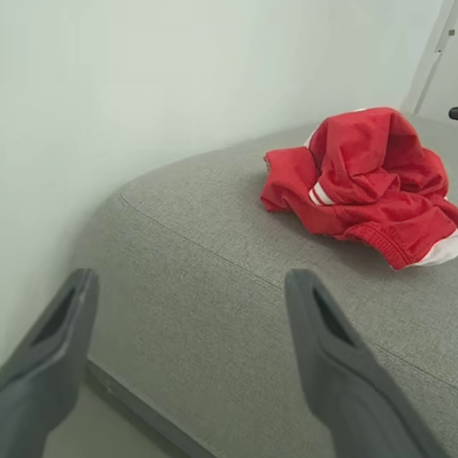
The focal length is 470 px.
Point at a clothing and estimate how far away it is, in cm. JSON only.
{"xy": [359, 181], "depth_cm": 43.7}
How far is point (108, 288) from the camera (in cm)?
53.8
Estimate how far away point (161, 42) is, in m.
0.601
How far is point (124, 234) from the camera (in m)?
0.520
